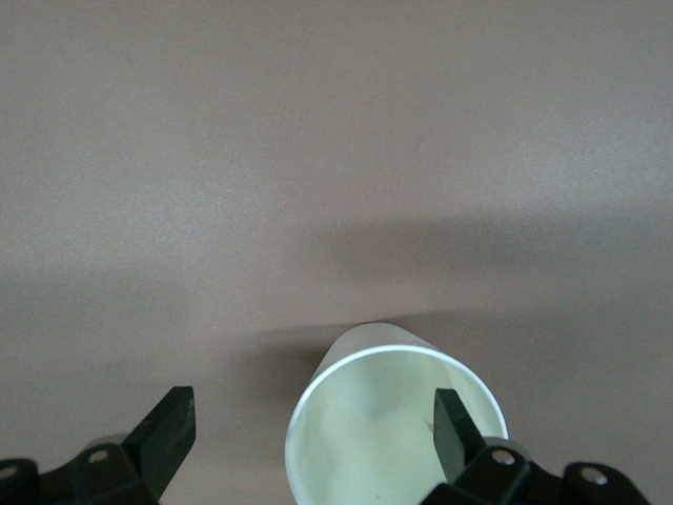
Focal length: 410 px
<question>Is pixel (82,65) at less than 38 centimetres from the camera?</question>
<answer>yes</answer>
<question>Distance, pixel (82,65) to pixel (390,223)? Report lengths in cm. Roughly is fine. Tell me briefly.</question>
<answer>Around 18 centimetres.</answer>
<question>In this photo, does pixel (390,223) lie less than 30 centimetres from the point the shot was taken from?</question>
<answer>yes</answer>
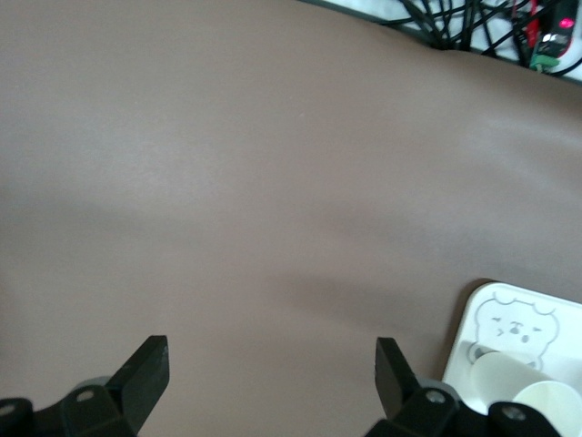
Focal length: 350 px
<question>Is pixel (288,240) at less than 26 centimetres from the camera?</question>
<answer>no</answer>
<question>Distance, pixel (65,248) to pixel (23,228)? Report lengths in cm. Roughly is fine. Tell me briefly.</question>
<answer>Around 5 centimetres.</answer>
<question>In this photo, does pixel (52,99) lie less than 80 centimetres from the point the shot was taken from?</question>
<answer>yes</answer>
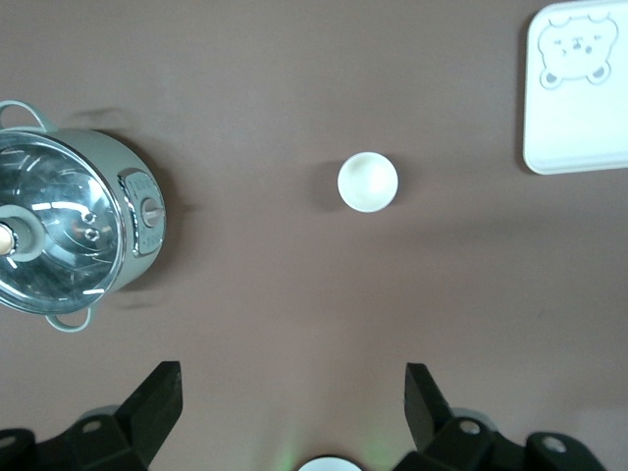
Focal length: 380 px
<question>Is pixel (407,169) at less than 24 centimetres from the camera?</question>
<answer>no</answer>
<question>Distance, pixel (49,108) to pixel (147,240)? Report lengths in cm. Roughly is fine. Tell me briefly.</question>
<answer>Around 27 centimetres.</answer>
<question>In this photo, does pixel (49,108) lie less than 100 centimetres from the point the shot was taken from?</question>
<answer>yes</answer>
